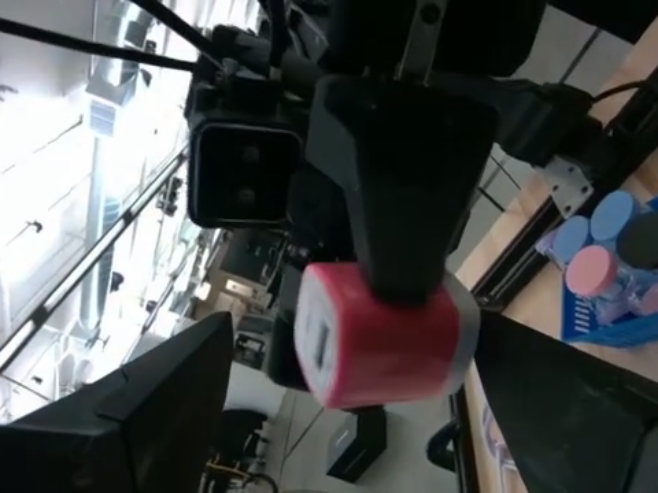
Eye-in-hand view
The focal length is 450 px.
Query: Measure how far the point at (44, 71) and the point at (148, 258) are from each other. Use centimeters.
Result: around 205.2 cm
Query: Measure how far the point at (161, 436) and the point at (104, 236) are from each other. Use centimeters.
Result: around 468.4 cm
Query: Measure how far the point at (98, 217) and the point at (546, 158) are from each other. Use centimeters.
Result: around 461.0 cm
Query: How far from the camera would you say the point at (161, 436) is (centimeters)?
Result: around 6.6 cm
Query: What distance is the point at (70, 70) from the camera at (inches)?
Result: around 148.3 in
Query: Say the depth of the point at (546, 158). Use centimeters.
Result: around 50.3 cm
